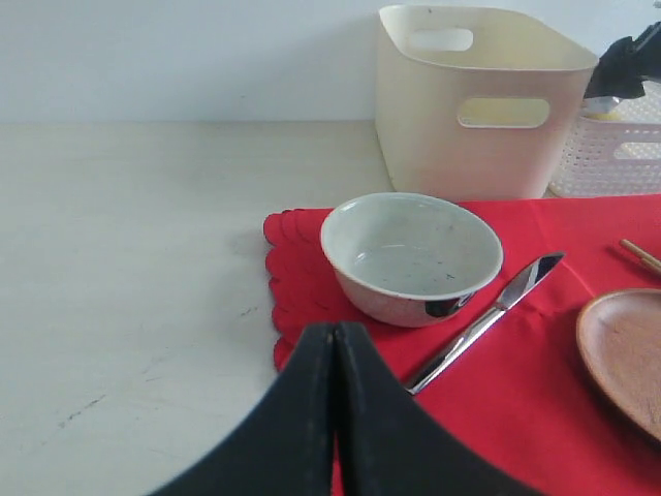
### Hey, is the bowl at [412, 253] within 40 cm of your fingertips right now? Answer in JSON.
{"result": true}

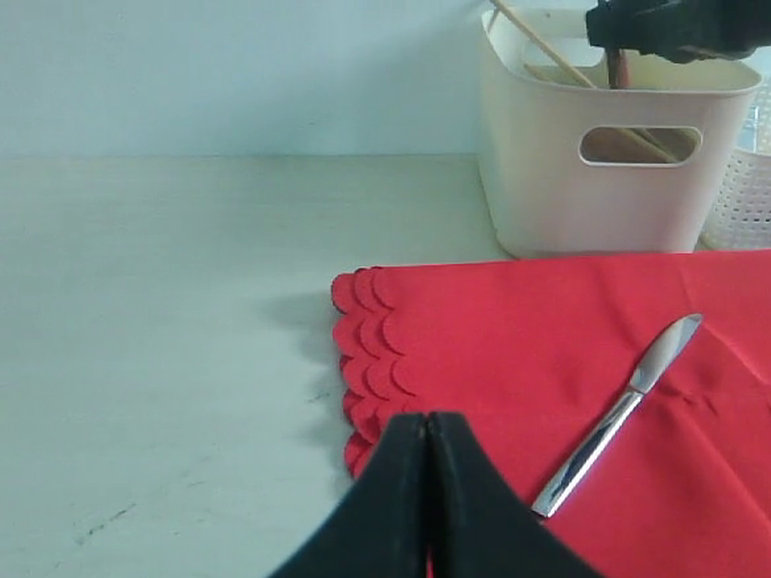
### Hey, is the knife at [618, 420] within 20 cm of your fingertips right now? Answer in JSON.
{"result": false}

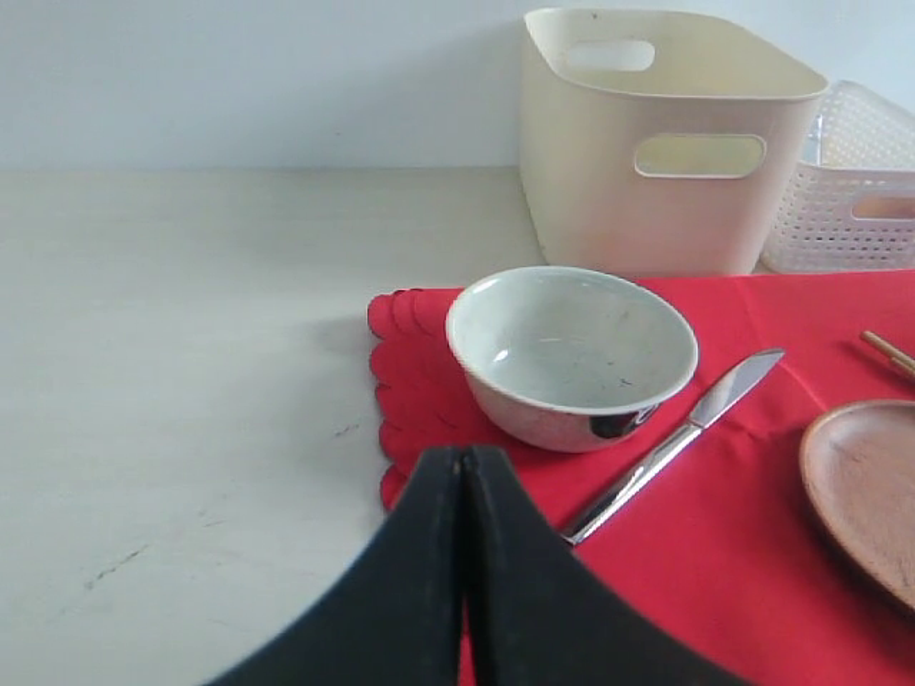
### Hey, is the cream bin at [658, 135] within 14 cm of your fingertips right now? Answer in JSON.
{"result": false}

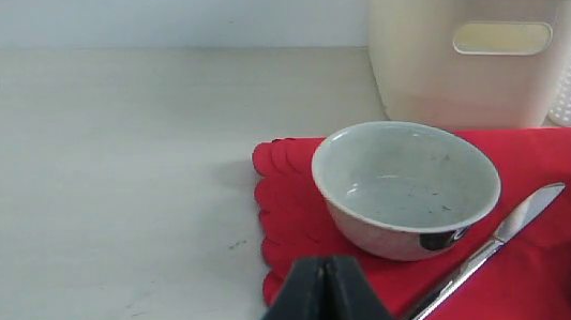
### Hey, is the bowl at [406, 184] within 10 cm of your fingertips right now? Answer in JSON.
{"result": false}

